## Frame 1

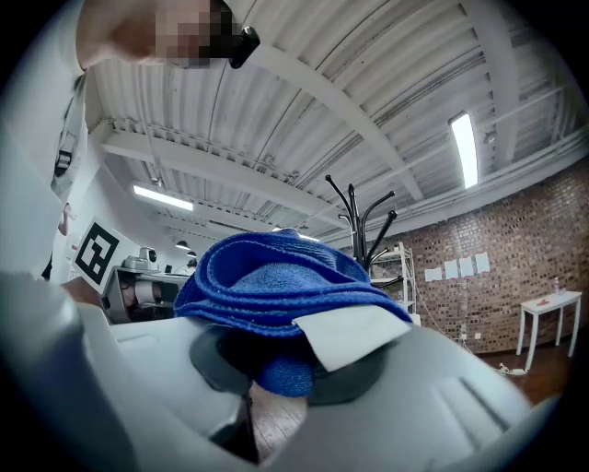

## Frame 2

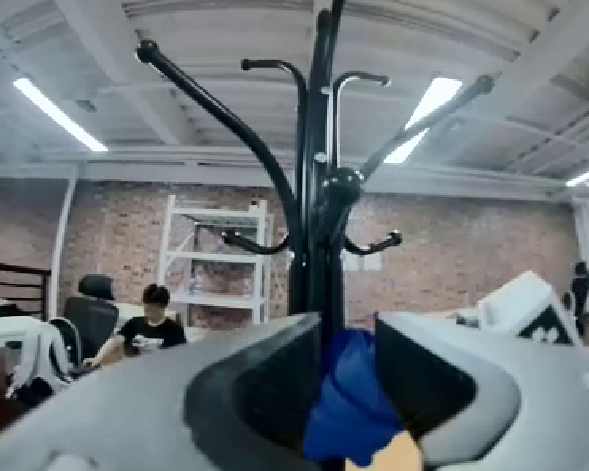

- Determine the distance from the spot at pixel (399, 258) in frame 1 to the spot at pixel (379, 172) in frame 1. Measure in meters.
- 1.59 m.
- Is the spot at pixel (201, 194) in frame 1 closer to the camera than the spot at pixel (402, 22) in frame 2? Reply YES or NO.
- NO.
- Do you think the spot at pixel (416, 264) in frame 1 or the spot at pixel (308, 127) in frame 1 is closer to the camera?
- The spot at pixel (308, 127) in frame 1.
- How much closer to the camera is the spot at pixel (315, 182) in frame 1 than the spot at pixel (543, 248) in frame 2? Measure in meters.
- 0.41 m.
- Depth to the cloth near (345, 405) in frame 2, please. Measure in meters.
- 0.16 m.
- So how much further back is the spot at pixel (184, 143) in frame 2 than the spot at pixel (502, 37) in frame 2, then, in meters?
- 1.53 m.
